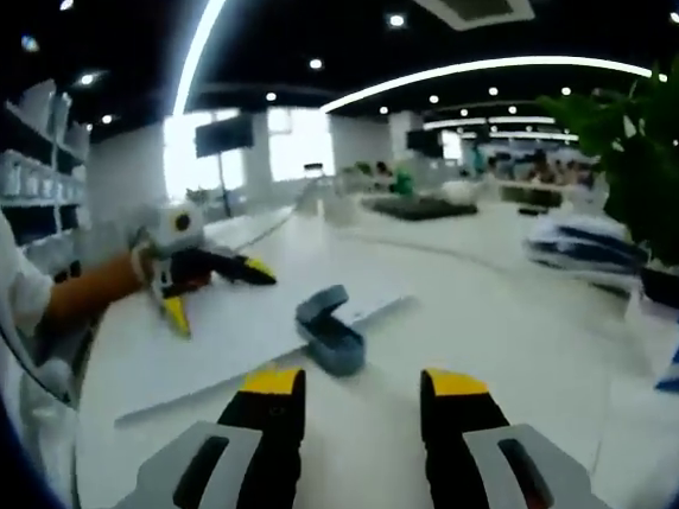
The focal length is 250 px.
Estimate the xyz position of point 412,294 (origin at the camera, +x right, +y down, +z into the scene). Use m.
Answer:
(0.076, 0.042, 0.253)

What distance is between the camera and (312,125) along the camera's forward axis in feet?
15.836

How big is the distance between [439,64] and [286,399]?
171.91 inches

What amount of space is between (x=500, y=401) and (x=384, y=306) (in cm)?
14.5

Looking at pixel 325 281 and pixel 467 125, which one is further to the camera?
pixel 467 125

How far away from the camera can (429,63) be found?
2.983 m

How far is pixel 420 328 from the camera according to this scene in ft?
0.641

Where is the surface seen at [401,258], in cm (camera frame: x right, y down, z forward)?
(9.1, 0.5, 36.2)

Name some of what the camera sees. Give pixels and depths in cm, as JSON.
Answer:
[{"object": "punch", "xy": [331, 331], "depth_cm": 16.8}, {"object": "paper", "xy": [214, 337], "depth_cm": 21.0}]

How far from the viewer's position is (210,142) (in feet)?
6.461

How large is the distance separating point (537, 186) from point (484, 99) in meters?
2.907

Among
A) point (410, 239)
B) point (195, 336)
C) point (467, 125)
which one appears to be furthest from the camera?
point (467, 125)

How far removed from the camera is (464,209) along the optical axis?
2.036ft

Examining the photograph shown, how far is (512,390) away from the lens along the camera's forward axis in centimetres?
11.1

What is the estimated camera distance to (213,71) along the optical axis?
8.806 ft

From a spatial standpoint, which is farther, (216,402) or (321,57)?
(321,57)

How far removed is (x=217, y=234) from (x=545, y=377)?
0.836 m

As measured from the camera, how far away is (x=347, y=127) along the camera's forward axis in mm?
5149
